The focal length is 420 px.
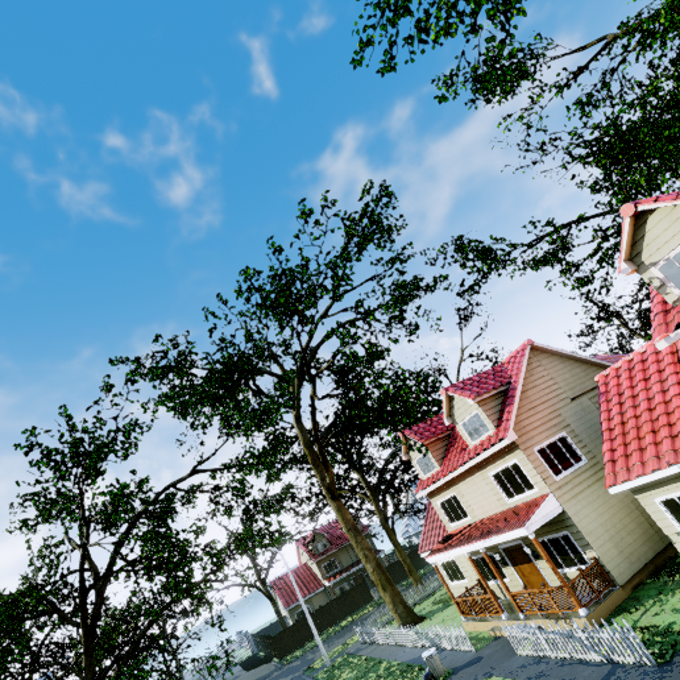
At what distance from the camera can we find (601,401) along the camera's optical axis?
1663cm

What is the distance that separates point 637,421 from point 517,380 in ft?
15.2

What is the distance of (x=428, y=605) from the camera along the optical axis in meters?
28.4

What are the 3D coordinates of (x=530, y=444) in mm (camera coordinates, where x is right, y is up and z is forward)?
(7515, -4238, 17083)

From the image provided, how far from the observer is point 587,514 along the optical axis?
1598 cm

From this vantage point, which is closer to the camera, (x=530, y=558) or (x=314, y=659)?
(x=530, y=558)

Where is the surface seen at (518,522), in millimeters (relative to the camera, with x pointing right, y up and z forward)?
(6553, -6809, 15717)

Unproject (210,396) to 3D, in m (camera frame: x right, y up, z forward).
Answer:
(-9.77, -4.29, 30.82)

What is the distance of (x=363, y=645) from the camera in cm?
2794

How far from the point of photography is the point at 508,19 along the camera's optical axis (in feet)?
42.7

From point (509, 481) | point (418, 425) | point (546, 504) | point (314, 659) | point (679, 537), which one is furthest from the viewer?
point (314, 659)

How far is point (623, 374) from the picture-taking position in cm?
1618

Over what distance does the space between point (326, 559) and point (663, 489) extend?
43.1 metres

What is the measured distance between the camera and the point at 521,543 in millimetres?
18194

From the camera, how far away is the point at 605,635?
1153 centimetres

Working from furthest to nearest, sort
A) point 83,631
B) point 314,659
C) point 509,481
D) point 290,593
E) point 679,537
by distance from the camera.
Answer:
point 290,593 > point 314,659 > point 509,481 > point 679,537 > point 83,631

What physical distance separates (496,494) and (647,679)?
8582mm

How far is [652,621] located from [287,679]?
28.3 meters

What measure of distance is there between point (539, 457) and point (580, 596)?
15.5 feet

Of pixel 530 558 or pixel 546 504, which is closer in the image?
pixel 546 504

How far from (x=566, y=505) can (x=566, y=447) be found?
2521mm

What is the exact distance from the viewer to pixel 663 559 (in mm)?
15792

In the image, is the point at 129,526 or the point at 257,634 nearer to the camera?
the point at 129,526
